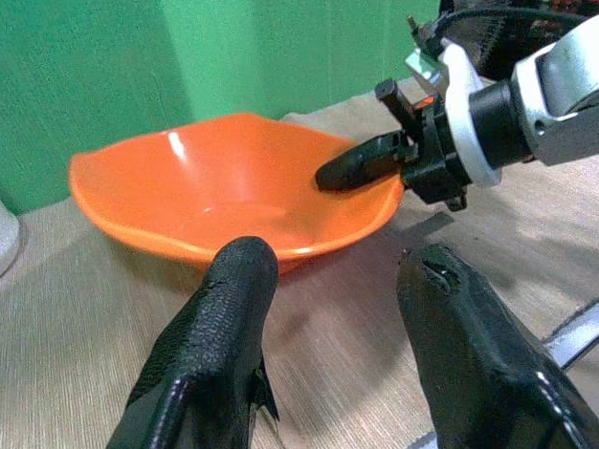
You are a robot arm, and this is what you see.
the point at (53, 197) depth estimate (cm): 36.3
farther target (the point at (356, 331), the point at (155, 57)): point at (155, 57)
point-to-point distance the point at (107, 31)–the point at (155, 57) (cm): 4.1
nearer to lens (the point at (130, 297) / the point at (132, 113)): point at (130, 297)
Distance (the point at (356, 331), the point at (132, 113)) (cm): 28.2
foreground pick, the point at (43, 393) vs the point at (107, 31): point at (43, 393)
